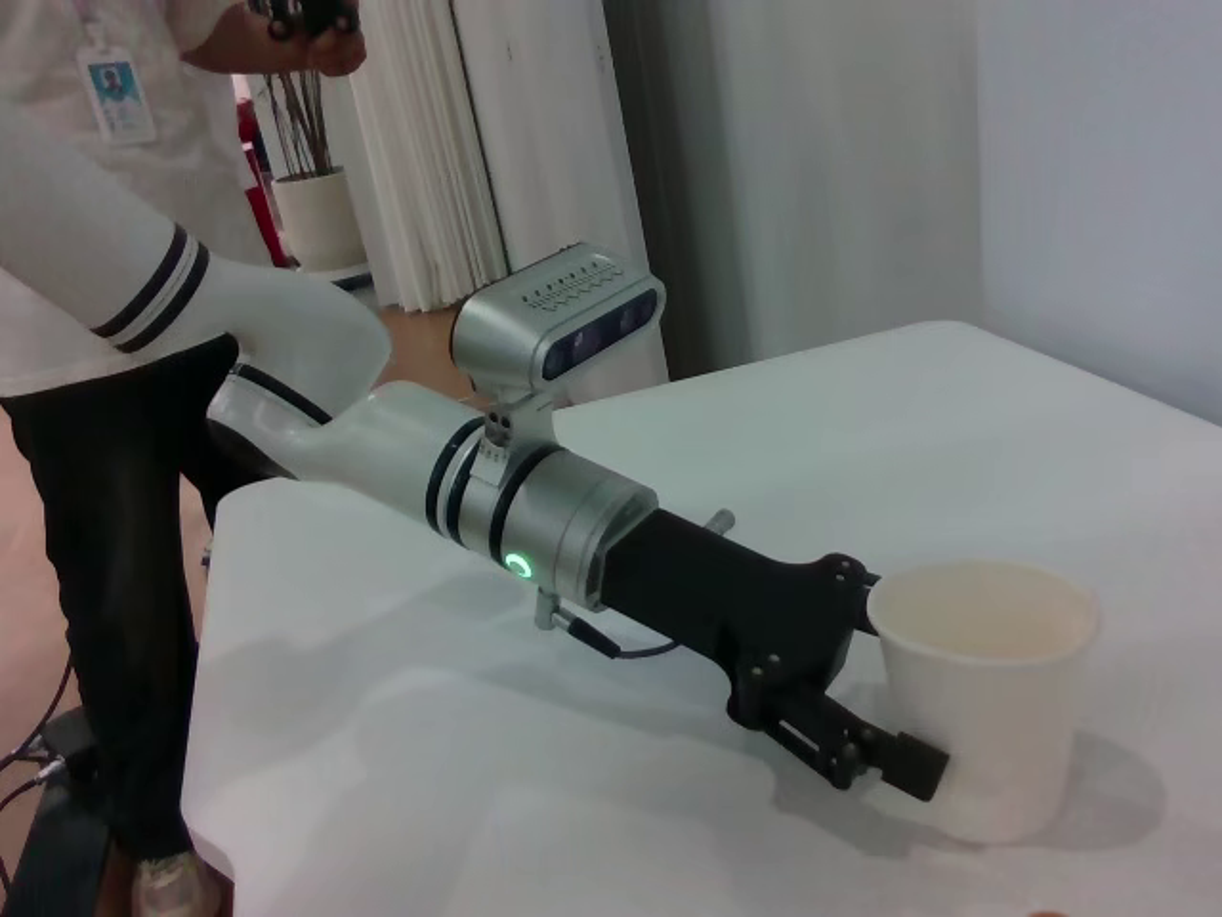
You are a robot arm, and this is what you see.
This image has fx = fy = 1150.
The camera sees the white plastic cup seen at (986,639) at a depth of 44.6 centimetres.
At full length, the white plastic cup seen at (986,639) measures close to 10.4 centimetres.
The span of the white plastic cup seen at (986,639) from edge to edge is 6.3 centimetres.
